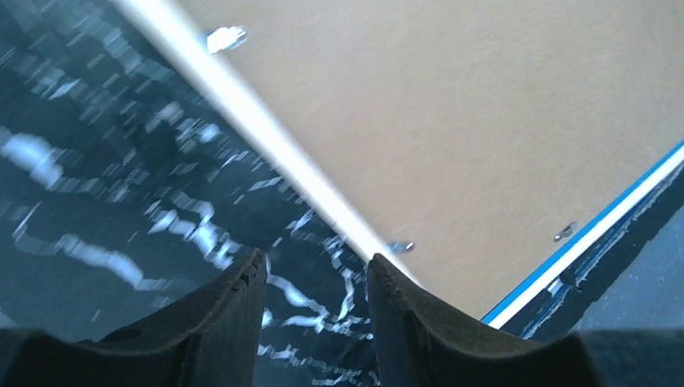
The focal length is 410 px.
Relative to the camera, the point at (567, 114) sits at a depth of 30 cm.
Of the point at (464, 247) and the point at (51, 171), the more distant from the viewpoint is the point at (464, 247).
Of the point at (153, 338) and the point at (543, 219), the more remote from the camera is the point at (543, 219).
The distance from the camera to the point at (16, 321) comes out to 22 cm.
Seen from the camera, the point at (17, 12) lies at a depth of 17 cm.
